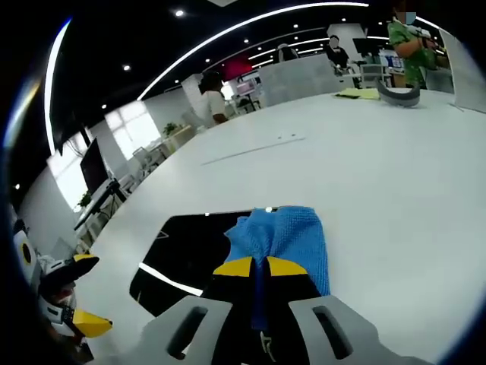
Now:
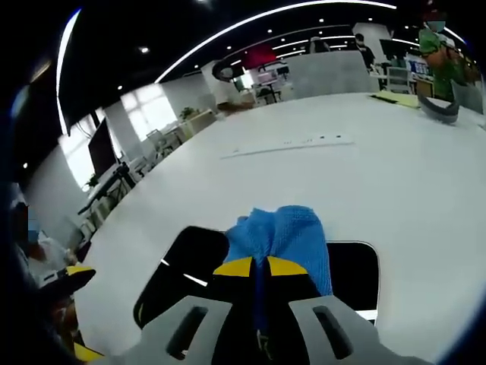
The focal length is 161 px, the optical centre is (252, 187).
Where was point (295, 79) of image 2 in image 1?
[267, 88]
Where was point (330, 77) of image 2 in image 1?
[301, 82]
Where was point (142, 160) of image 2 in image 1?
[129, 178]
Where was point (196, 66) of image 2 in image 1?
[176, 81]
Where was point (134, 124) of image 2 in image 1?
[119, 143]
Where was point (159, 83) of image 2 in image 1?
[142, 100]
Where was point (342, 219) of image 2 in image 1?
[292, 193]
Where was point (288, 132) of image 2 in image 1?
[258, 137]
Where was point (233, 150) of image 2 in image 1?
[212, 157]
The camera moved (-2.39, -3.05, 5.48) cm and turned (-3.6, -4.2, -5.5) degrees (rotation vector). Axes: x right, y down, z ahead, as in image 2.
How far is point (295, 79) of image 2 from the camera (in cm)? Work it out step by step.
In image 1: (267, 88)
Lens distortion: too large to triangulate
Depth by eye ≈ 70.8 cm
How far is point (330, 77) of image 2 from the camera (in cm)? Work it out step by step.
In image 1: (301, 82)
Lens distortion: too large to triangulate
Depth by eye ≈ 61.8 cm
